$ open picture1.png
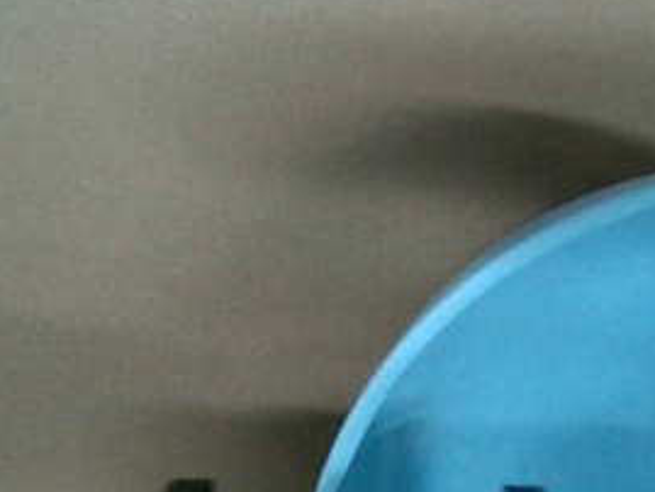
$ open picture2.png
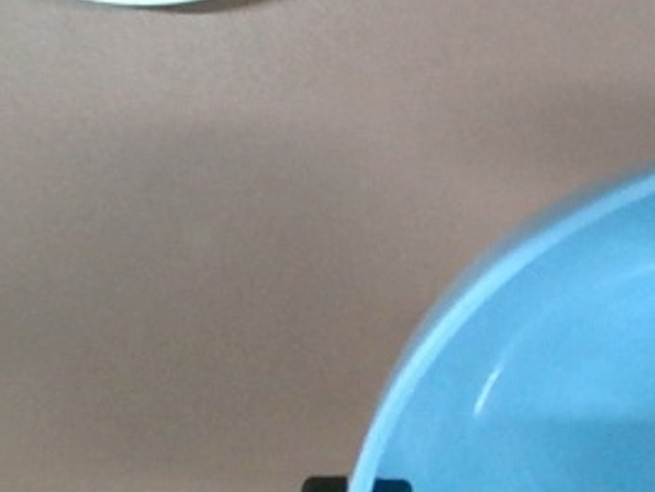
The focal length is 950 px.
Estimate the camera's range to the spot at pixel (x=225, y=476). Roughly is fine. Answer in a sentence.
It's about 381mm away.

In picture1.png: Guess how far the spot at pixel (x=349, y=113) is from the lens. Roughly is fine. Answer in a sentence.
I'd say 179mm.

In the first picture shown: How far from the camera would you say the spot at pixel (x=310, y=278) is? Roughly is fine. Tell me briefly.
189mm, roughly.

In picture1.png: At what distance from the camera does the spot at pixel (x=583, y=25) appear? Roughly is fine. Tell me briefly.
170mm.

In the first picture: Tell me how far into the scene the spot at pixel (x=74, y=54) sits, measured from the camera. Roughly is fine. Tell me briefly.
Depth: 182mm.

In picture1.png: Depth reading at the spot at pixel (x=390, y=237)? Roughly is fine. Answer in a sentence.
It's roughly 185mm from the lens.

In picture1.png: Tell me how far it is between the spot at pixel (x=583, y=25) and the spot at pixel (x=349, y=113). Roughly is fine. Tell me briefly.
Best guess: 47mm.

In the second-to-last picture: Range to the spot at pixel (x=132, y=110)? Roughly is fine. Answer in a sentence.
The depth is 184mm.

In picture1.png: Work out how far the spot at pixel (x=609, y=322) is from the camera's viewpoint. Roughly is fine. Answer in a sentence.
I'd say 176mm.

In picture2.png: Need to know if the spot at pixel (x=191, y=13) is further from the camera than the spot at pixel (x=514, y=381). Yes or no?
yes

